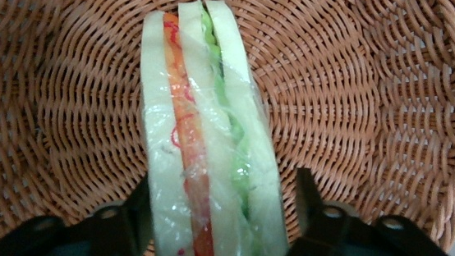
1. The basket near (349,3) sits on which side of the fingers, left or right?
Right.
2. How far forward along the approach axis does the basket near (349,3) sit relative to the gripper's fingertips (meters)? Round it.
Approx. 0.05 m.
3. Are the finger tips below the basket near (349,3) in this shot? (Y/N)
Y.
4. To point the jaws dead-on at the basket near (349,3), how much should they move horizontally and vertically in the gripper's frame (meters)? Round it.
Right by 0.07 m, up by 0.10 m.
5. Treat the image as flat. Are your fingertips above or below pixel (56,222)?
Above.
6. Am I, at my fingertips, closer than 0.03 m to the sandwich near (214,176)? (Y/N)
N.
